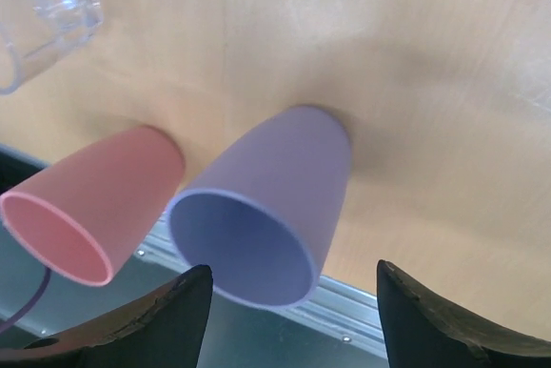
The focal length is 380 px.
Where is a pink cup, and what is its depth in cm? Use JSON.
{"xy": [81, 214], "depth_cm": 20.7}
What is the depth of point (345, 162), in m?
0.211
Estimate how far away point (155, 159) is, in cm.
25.8
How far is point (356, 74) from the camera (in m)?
0.200
